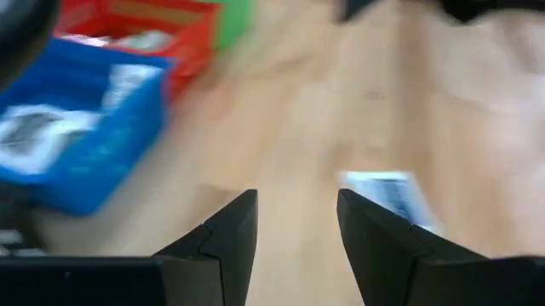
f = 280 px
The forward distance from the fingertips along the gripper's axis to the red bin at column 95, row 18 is 22.9cm.
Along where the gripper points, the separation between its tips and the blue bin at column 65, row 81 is 14.1cm.
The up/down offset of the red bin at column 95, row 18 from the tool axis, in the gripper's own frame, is 9.4cm up.
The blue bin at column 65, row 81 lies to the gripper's left.
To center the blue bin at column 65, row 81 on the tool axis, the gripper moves 18.7cm left and 3.6cm up.
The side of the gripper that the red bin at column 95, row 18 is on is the left.
